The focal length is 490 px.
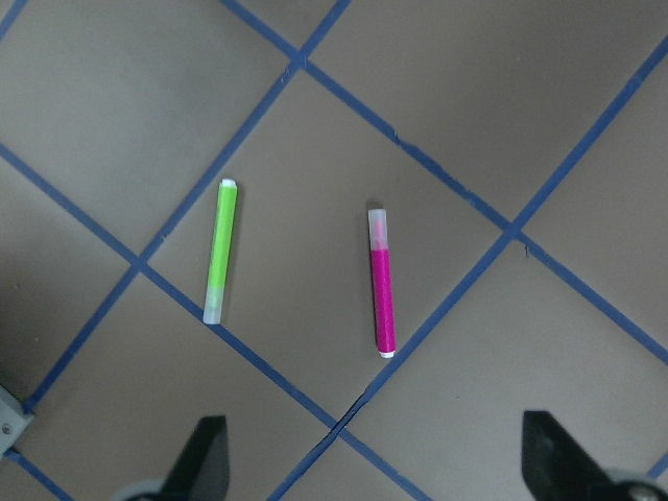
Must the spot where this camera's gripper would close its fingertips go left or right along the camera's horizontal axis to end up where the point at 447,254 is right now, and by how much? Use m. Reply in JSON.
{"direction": "right", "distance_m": 0.086}

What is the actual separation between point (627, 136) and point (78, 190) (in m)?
0.487

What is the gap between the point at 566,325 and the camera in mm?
421

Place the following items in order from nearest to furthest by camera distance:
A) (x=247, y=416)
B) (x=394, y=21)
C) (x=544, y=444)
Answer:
(x=544, y=444), (x=394, y=21), (x=247, y=416)

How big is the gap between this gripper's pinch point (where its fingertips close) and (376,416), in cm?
30.0

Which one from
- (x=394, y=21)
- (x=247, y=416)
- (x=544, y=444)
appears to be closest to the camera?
(x=544, y=444)

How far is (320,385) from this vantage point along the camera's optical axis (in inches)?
17.57

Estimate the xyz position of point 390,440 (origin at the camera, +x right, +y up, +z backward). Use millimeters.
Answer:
(50, -174, -444)

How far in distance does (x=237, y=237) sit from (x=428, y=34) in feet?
0.793

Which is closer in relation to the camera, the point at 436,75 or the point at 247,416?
the point at 436,75

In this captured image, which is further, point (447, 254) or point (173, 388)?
point (173, 388)

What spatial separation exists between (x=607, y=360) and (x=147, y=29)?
500 mm

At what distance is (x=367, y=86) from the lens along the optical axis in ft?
1.378

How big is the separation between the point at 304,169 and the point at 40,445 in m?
0.377

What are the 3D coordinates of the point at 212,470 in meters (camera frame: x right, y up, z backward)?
(-0.033, -0.058, -0.128)

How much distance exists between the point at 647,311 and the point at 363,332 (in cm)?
24.4

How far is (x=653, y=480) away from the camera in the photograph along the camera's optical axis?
42.3 cm

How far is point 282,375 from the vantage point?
0.449m

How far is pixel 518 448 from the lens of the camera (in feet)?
1.422

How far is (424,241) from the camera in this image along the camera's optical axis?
427 millimetres

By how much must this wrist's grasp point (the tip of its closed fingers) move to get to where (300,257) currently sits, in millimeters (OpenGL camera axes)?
(-44, 52, -278)

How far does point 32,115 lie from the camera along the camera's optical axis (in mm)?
450

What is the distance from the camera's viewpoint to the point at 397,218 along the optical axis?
1.402 feet

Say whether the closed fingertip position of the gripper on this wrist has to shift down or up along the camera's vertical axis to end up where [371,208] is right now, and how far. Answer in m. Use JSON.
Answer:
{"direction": "up", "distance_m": 0.095}

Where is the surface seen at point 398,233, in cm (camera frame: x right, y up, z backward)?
(5.5, 1.5, -42.8)

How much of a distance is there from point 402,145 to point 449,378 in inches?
8.29

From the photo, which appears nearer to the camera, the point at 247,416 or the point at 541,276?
the point at 541,276
